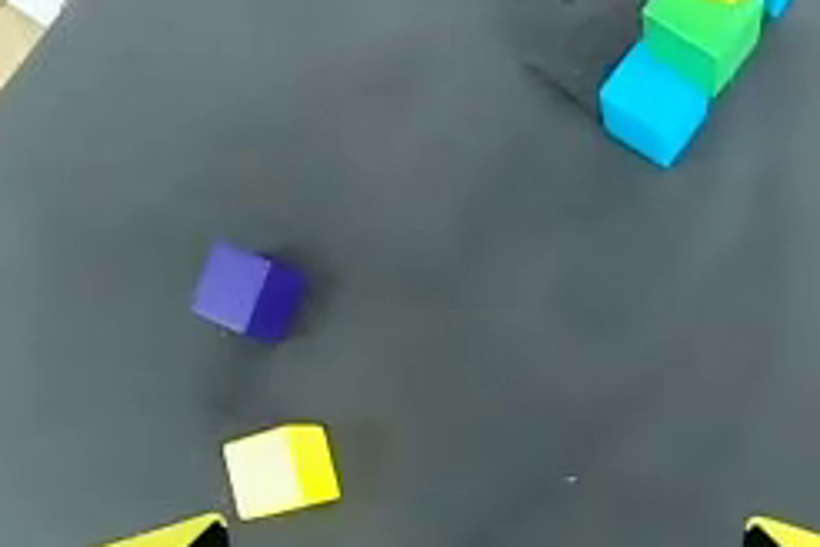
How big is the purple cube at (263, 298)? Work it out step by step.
Physical span: about 4.3 cm
Endpoints: (202, 278), (301, 311)
Apparent span = sqrt((301 - 202)^2 + (311 - 278)^2) = 104 px
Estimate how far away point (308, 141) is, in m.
0.30
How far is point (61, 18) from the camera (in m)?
0.38
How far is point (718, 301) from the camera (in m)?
0.24
